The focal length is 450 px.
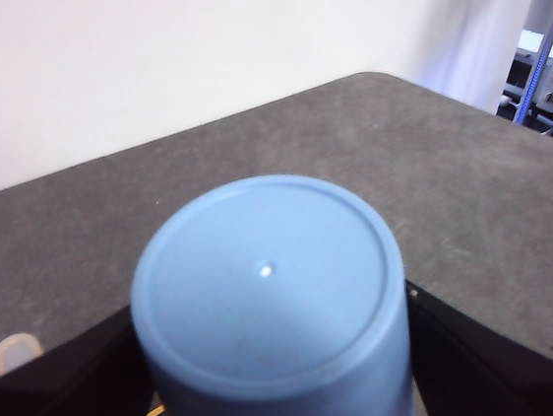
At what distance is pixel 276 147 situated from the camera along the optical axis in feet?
2.094

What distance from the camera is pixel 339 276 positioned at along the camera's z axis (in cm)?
9.1

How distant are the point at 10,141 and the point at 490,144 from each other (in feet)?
2.090

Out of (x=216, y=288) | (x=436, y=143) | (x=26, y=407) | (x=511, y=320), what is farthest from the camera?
(x=436, y=143)

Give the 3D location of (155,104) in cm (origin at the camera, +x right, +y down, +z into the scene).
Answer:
(-16.8, -14.3, 62.6)

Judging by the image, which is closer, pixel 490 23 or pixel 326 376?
pixel 326 376

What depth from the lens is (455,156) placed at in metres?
0.626

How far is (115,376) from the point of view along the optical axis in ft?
0.316

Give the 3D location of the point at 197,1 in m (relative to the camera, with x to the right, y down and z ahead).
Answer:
(-0.104, -0.270, 0.589)

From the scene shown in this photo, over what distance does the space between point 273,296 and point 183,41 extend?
582mm

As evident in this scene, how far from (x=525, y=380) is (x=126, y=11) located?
0.577 meters

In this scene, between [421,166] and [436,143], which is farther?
[436,143]

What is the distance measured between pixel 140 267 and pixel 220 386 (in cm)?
3.4

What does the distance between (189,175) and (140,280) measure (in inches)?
19.34

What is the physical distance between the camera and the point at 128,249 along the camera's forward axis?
0.468 m

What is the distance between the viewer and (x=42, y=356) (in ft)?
0.295

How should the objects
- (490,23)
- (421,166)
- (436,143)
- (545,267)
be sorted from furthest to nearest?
(490,23), (436,143), (421,166), (545,267)

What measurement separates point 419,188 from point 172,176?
31.5cm

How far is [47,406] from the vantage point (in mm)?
73

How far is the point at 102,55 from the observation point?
54.7 centimetres

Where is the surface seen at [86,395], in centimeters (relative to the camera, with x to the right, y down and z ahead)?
(-3.6, 3.5, 8.5)

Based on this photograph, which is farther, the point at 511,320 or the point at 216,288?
the point at 511,320

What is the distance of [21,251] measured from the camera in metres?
0.466
